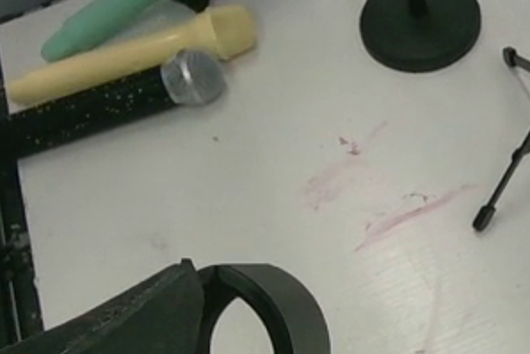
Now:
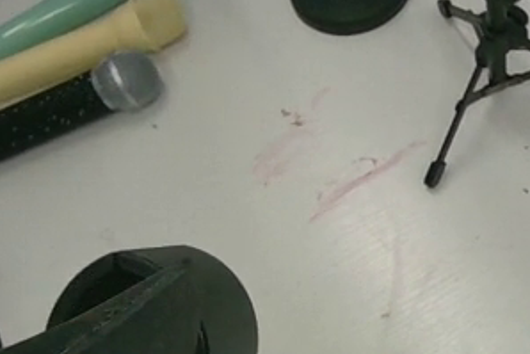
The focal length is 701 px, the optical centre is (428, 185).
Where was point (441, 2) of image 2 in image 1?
[507, 51]
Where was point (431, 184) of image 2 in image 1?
[478, 227]
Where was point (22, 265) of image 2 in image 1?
[73, 258]
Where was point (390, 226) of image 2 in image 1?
[434, 264]
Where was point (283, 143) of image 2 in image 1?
[338, 170]
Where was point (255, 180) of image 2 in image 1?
[306, 203]
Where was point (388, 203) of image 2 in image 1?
[434, 241]
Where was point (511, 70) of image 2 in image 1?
out of view
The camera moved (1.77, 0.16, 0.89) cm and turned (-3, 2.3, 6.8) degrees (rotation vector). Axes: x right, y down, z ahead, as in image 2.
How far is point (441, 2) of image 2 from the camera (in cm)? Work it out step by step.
Match in image 1: (507, 51)
Lens distortion: small
Without the rotation = (507, 51) rotated by (3, -2.3, -6.8) degrees = (461, 6)
Shift in x = 461 − 441 = 20 px
Pixels from centre = 461 − 428 = 33 px
Depth = (focal length × move right − pixels from centre × move ahead) ÷ shift = (701 × 1.77 − 33 × 0.89) ÷ 20 = (1240.77 − 29.37) ÷ 20 = 1211.4 ÷ 20 = 60.6 cm
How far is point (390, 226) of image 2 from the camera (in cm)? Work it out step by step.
Match in image 1: (434, 264)
Lens distortion: small
Without the rotation = (434, 264) rotated by (3, -2.3, -6.8) degrees = (413, 228)
Shift in x = 413 − 390 = 23 px
Pixels from centre = 413 − 428 = -15 px
Depth = (focal length × move right − pixels from centre × move ahead) ÷ shift = (701 × 1.77 − (-15) × 0.89) ÷ 23 = (1240.77 − (-13.35)) ÷ 23 = 1254.12 ÷ 23 = 54.5 cm
